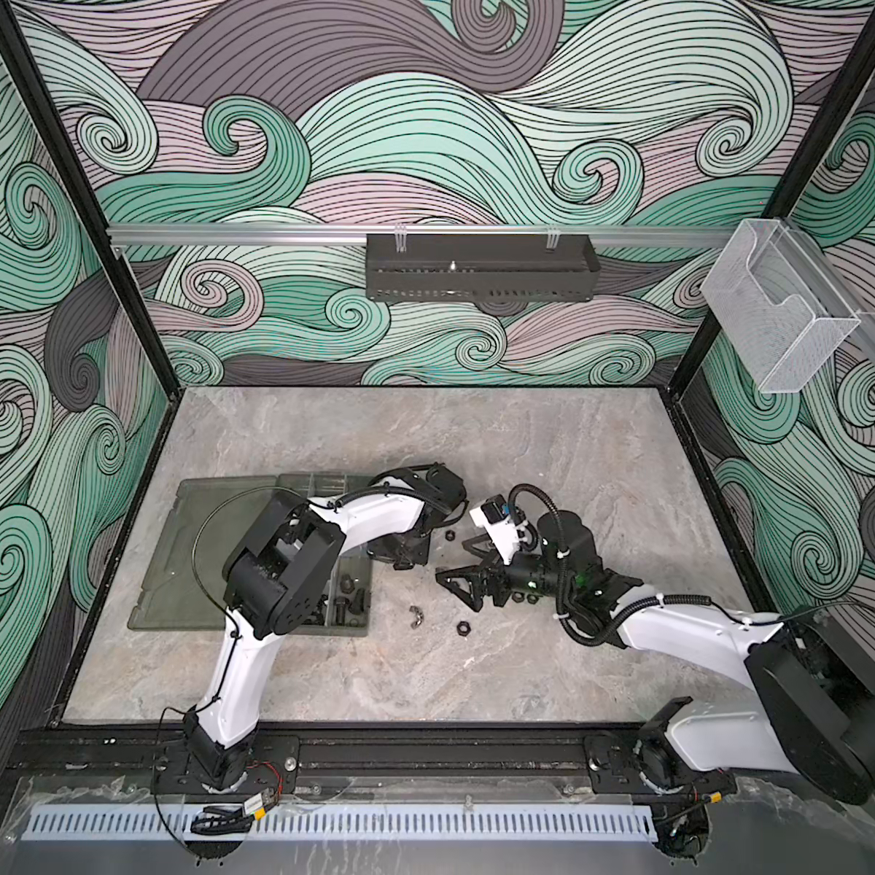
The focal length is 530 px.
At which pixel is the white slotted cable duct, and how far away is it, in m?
(270, 823), 0.710 m
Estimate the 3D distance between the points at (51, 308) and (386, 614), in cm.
74.1
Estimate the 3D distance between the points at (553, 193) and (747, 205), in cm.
35.0
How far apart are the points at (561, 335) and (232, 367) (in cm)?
75.7
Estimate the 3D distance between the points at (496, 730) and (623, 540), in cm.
41.6
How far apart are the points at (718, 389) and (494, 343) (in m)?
0.480
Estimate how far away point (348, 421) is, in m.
1.178
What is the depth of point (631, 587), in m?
0.643
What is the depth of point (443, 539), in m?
0.987
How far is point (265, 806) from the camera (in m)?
0.708
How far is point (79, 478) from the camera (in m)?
0.927
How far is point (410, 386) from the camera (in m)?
1.252
